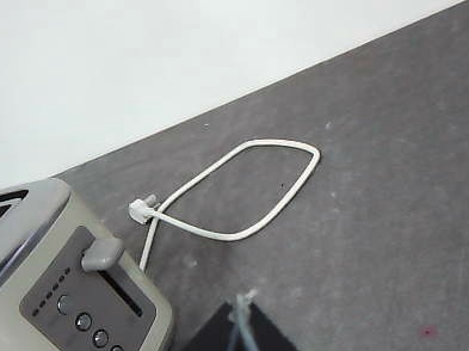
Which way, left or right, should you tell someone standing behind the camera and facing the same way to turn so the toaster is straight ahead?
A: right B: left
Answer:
B
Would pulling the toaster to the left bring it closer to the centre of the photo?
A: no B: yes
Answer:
A
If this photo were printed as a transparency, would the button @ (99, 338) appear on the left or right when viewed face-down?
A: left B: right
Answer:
B
